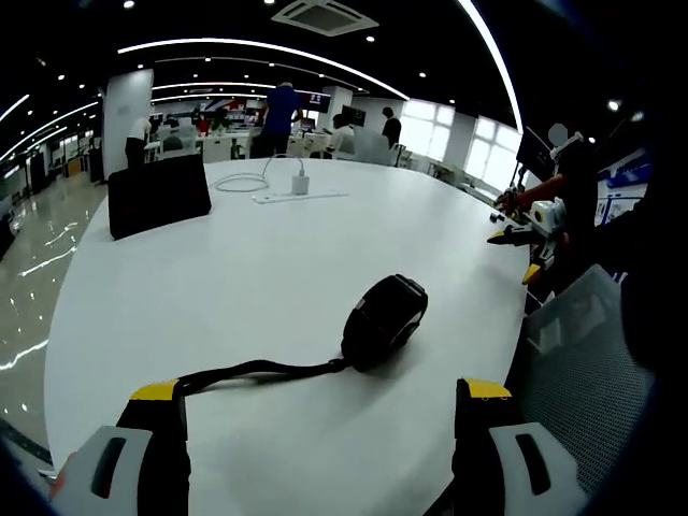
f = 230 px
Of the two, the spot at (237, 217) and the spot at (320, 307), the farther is the spot at (237, 217).
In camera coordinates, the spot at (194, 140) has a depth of 210.4 centimeters.
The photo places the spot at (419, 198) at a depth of 87.6 centimeters.
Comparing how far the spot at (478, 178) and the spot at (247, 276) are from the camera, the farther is the spot at (478, 178).
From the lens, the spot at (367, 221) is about 52.9 centimeters away.
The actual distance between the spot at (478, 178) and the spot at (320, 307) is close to 554.7 centimeters.
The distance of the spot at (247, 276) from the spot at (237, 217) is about 19.9 centimeters.
